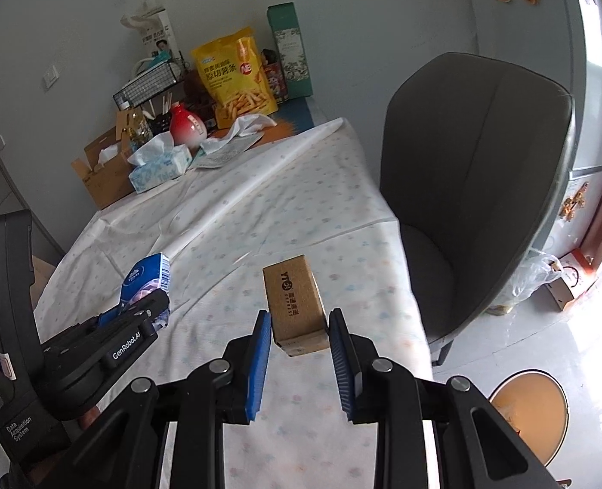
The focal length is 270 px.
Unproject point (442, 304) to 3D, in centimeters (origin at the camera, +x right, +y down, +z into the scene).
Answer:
(29.8, 12.6, 49.0)

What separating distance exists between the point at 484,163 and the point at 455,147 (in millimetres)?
88

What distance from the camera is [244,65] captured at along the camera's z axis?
0.605 metres

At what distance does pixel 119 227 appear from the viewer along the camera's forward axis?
0.456 m

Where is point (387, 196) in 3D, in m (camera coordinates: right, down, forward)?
(0.238, -0.133, 0.699)

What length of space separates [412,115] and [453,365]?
2.671 feet

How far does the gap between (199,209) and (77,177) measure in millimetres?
1204

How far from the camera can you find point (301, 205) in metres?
0.349

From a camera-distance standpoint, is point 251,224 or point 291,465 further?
point 251,224

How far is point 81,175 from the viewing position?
1.717 feet

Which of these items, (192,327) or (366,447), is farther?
(192,327)

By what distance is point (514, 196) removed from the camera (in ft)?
0.980

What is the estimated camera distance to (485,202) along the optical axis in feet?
1.307

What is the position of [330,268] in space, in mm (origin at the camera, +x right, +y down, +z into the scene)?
(30, 24, 262)

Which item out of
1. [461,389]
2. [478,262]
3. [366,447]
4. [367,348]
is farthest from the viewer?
[478,262]

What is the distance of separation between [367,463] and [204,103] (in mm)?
989

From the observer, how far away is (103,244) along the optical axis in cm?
42.6

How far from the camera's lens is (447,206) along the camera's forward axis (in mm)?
537

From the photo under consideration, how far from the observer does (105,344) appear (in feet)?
0.307

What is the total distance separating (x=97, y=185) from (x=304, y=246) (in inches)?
24.38

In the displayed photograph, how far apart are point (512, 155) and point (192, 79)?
941mm

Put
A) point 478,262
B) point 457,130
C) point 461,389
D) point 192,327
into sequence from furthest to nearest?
point 457,130, point 478,262, point 192,327, point 461,389

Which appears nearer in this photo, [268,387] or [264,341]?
[264,341]
